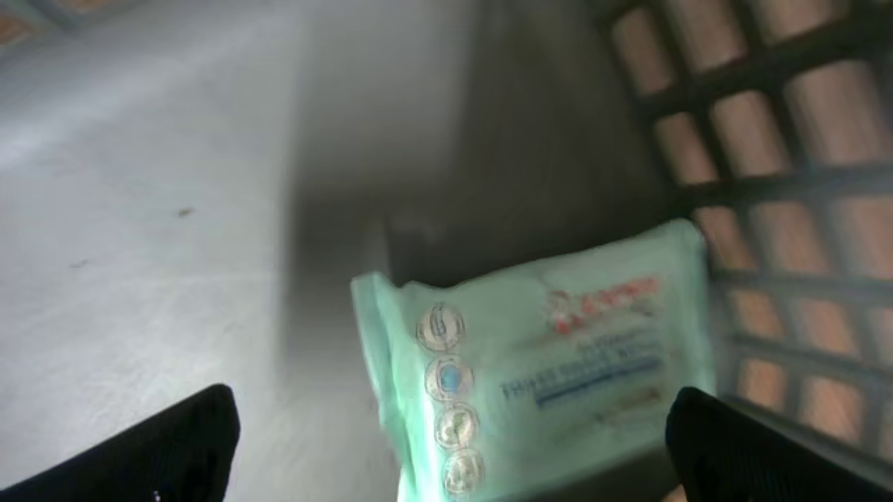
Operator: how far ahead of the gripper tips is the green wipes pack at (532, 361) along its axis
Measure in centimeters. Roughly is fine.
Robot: About 4 cm along the axis.
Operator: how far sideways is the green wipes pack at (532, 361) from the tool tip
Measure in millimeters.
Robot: 26 mm to the right, roughly.
